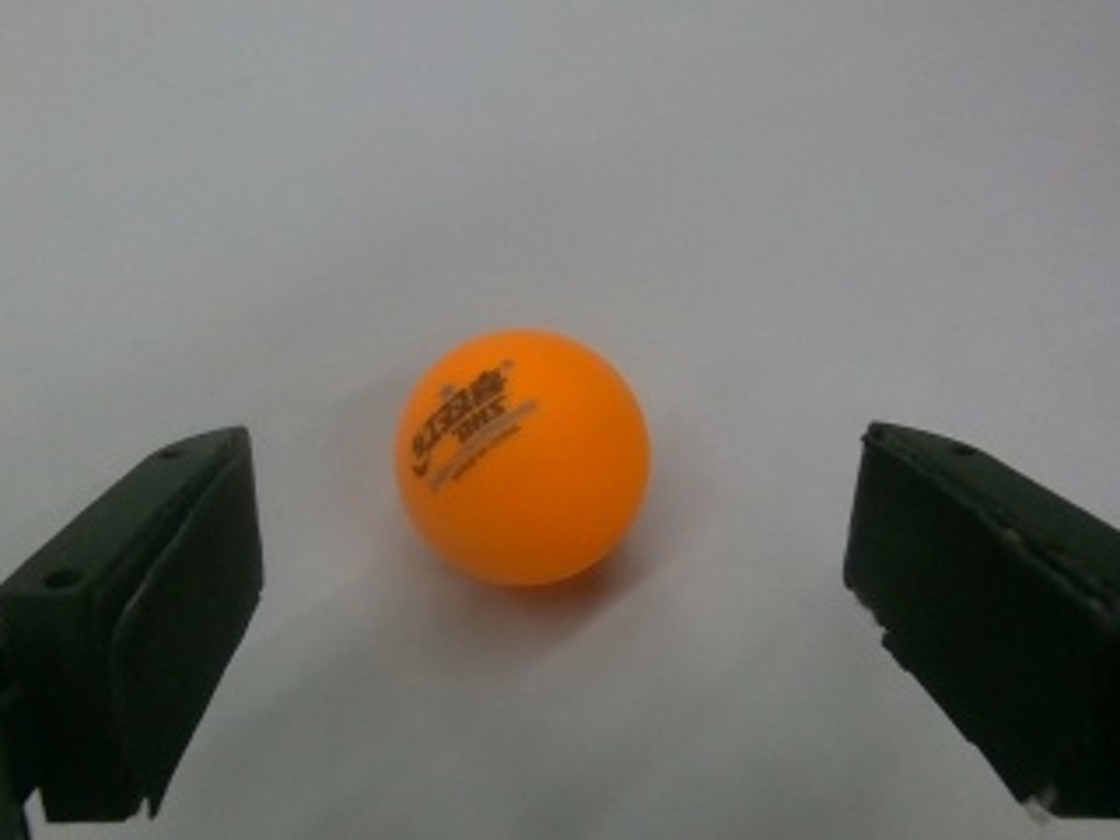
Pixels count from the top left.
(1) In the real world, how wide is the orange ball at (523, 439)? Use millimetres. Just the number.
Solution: 38
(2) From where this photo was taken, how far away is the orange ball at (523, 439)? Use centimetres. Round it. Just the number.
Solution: 10
